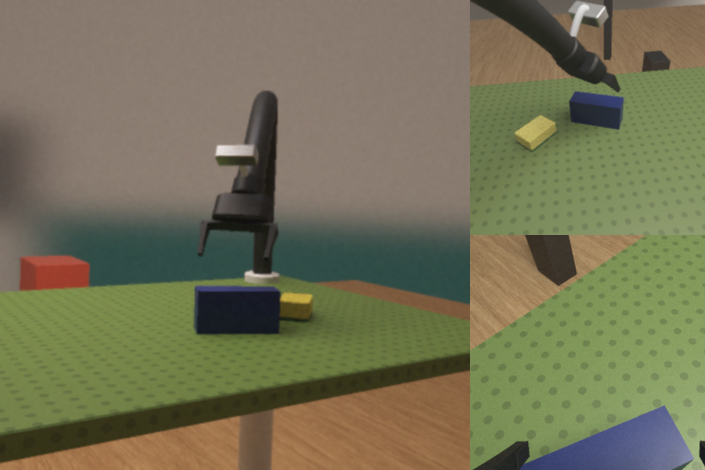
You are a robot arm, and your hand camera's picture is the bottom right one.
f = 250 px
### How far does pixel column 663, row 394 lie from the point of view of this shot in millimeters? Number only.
294

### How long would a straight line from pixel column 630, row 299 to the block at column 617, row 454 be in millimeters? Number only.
262

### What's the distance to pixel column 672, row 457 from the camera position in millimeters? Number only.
187

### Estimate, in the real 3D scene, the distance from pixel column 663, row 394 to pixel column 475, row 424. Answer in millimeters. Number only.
229

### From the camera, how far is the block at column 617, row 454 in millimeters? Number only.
195

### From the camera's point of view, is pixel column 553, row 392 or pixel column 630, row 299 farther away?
pixel column 630, row 299

